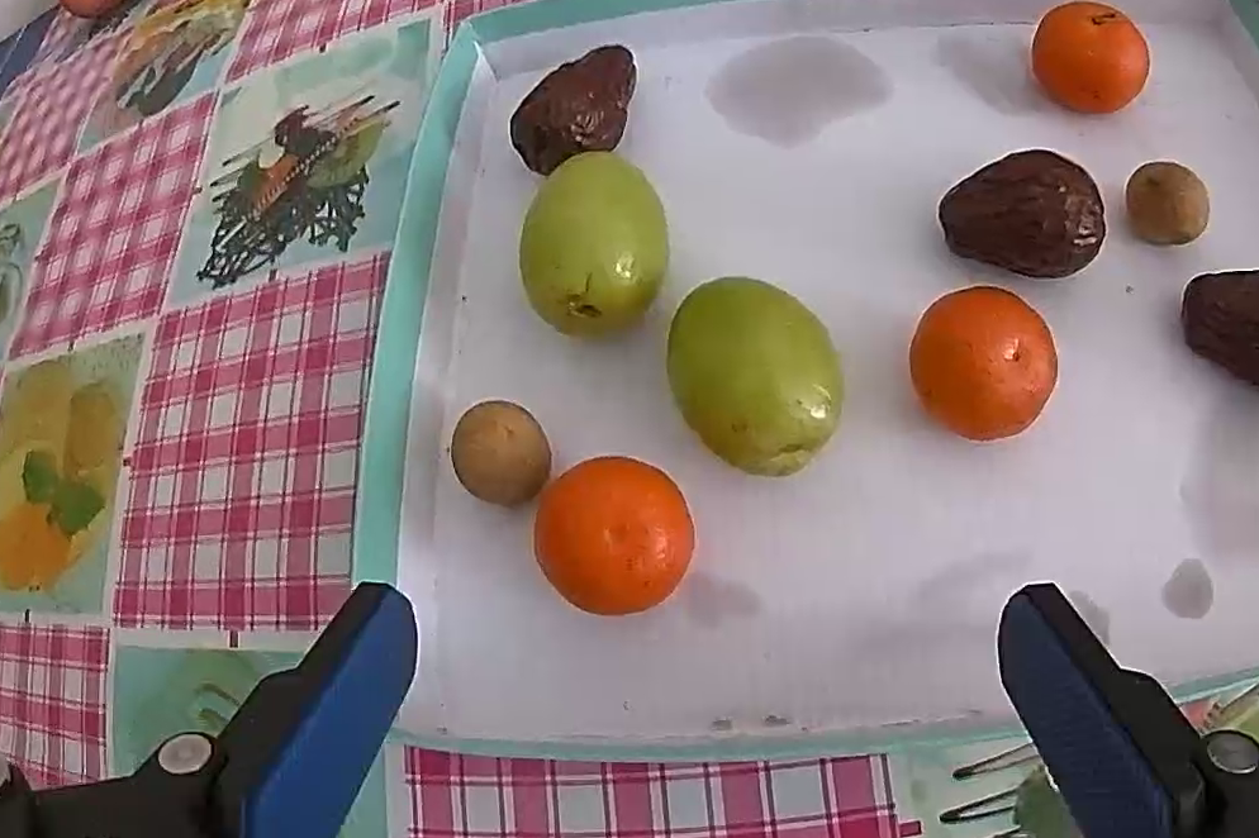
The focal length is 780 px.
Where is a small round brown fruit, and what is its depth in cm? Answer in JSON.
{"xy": [498, 443], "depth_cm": 18.0}
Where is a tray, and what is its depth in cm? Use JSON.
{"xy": [807, 112], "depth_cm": 23.4}
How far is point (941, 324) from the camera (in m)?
0.172
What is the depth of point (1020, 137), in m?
0.220
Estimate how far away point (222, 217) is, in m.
0.266
